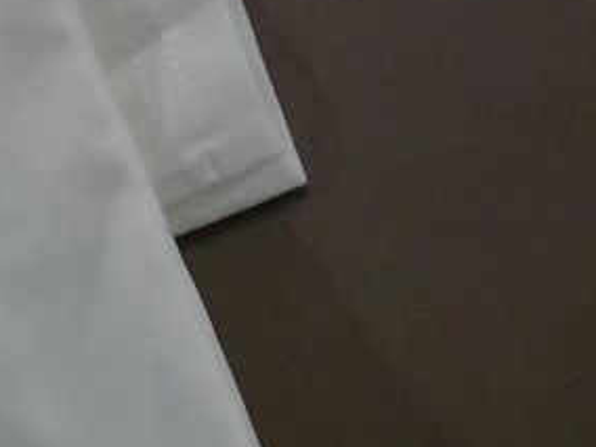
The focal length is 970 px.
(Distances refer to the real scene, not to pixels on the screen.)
[request] need distance the point at (372, 11) to the point at (129, 204)
A rough figure will do. Say it as you would aloud.
[reply] fifty-one millimetres
[request] From this vantage point, how far off is the point at (275, 154)? A rough figure will do. Say it as you would aloud.
[reply] one hundred fifty-nine millimetres
[request] How far from the camera would you say the point at (515, 181) is? A rough figure will do. Say it as you would aloud.
[reply] one hundred fifty-nine millimetres
[request] Compute the depth of the point at (236, 185) in camera coordinates. A rough figure will do. Say it as you would aloud.
[reply] one hundred sixty millimetres
[request] Find the depth of the point at (129, 204). A rough figure will do. Say it as you would aloud.
[reply] one hundred sixty millimetres
